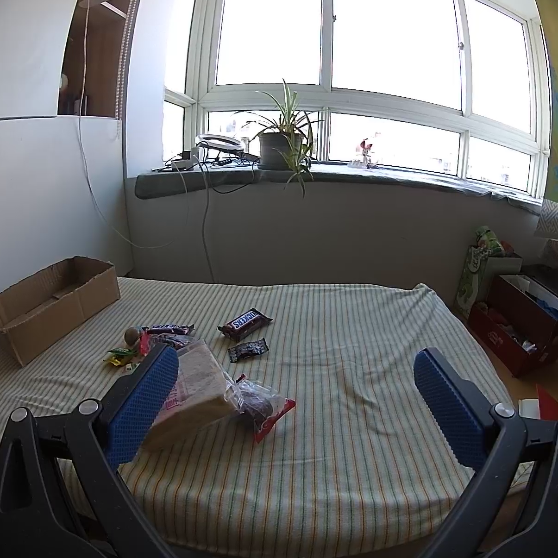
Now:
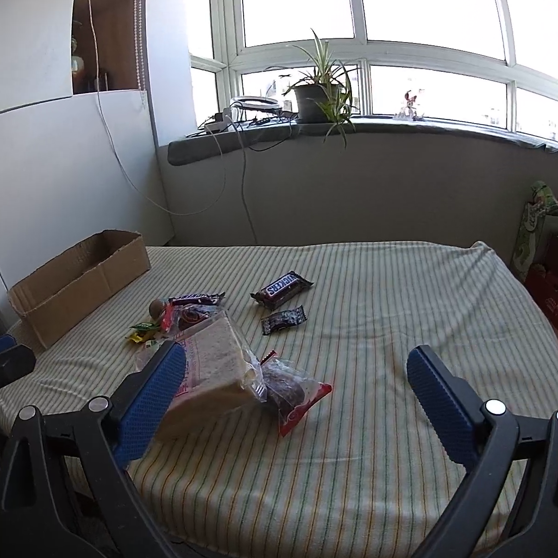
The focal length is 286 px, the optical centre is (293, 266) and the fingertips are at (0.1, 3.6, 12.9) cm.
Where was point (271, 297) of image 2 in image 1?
[236, 330]
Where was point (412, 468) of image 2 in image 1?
[368, 466]
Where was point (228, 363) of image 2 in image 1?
[210, 382]
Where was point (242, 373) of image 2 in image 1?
[224, 389]
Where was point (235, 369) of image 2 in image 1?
[217, 386]
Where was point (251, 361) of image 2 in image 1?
[230, 380]
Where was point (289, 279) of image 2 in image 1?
[252, 314]
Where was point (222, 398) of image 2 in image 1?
[206, 411]
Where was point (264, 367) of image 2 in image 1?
[239, 386]
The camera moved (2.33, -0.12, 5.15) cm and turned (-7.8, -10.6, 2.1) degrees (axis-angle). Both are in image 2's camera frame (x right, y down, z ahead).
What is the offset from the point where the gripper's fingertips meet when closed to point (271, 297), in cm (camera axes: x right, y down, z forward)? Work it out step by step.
In image 1: (236, 330)
Lens distortion: too large to triangulate
Depth ≈ 34.0 cm
Right of the camera = (x − centre x) × depth ÷ focal length = (271 − 293) × 34.0 ÷ 286 = -2.6 cm
Down from the camera = (y − centre y) × depth ÷ focal length = (297 − 266) × 34.0 ÷ 286 = 3.7 cm
From the fingertips = (right, down, depth) − fingertips = (-2.6, 3.7, 34.0) − (0.1, 3.6, 12.9) = (-2.7, 0.1, 21.1) cm
Between the fingers? no
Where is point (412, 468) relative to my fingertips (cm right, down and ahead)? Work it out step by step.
In image 1: (368, 466)
Lens distortion: too large to triangulate
Depth ≈ 15.6 cm
Right of the camera ≈ 8.7 cm
Down from the camera ≈ 14.8 cm
From the fingertips = (right, down, depth) − fingertips = (8.7, 14.8, 15.6) − (0.1, 3.6, 12.9) = (8.6, 11.2, 2.7) cm
Between the fingers? no
